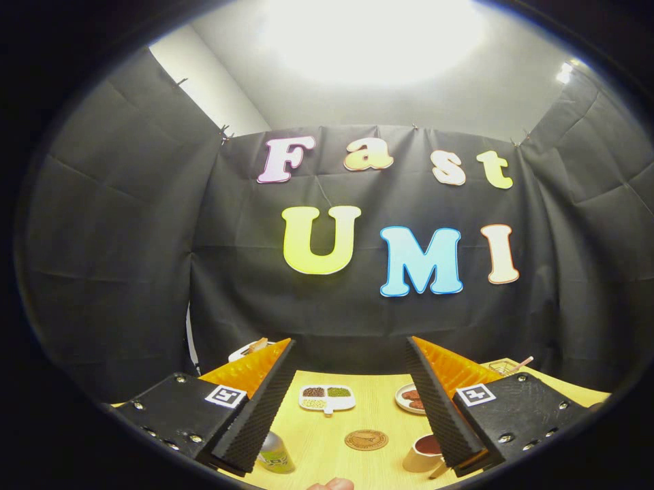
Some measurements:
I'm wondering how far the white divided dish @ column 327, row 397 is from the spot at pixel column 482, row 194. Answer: about 108.1 centimetres
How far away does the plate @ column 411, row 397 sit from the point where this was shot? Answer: about 42.1 centimetres
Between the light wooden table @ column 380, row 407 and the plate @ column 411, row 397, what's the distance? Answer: about 8.9 centimetres
